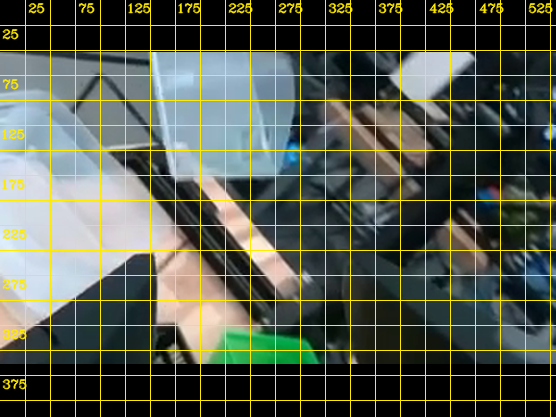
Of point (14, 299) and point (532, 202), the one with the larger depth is point (532, 202).
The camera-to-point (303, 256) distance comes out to 2575 mm.
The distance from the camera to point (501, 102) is 616 mm.
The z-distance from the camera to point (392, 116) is 2539 mm.
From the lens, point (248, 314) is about 808 mm away.
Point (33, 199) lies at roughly 574 mm from the camera.
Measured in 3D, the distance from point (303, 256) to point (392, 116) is 735 mm.
